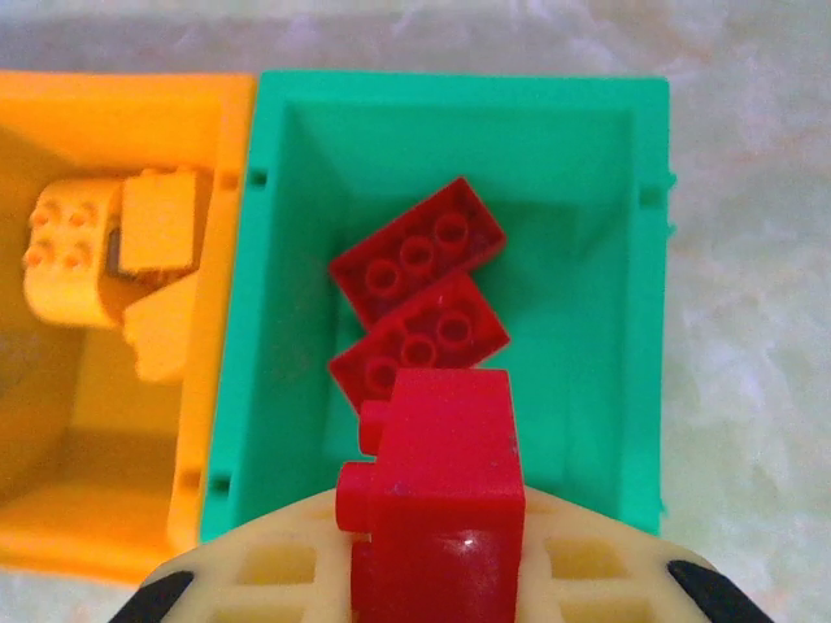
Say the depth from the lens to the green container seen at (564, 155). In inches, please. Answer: About 6.5 in from the camera.
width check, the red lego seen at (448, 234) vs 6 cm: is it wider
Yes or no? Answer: no
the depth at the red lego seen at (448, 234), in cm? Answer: It's 19.8 cm away.
